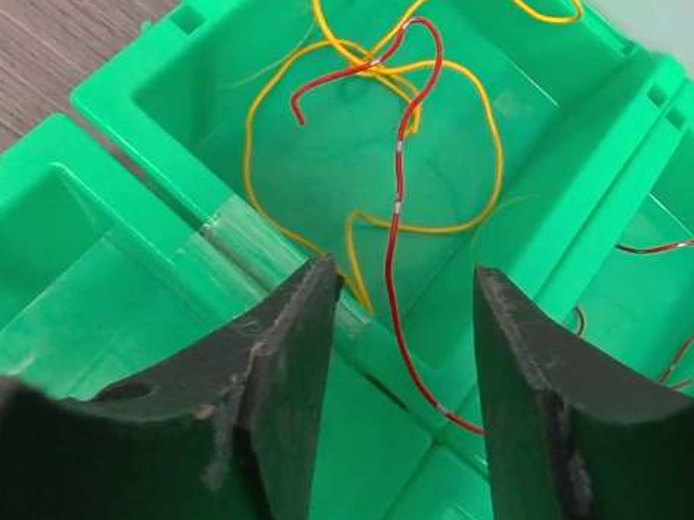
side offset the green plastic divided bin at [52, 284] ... left by 11.5 cm
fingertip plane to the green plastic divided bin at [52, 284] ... 3.0 cm
